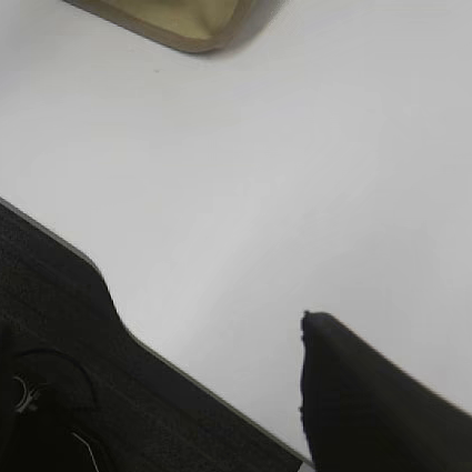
how much do i slide the jaws over and up or down so they're lined up on the bag at column 179, row 23
Use mm. 20 millimetres to the right, 57 millimetres up
Along the approach direction, how far must the gripper still advance to reach the bag at column 179, row 23? Use mm. Approx. 306 millimetres
